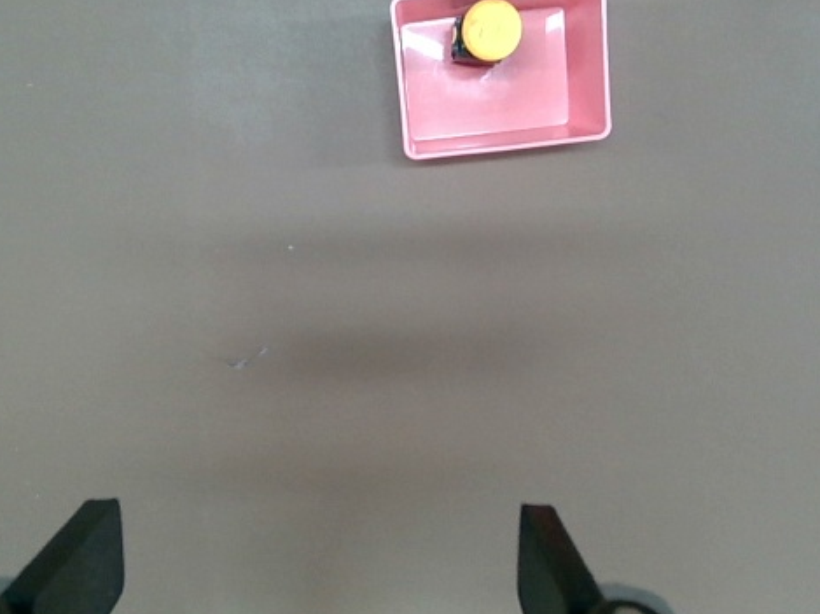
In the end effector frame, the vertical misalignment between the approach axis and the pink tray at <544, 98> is 0.15 m up.
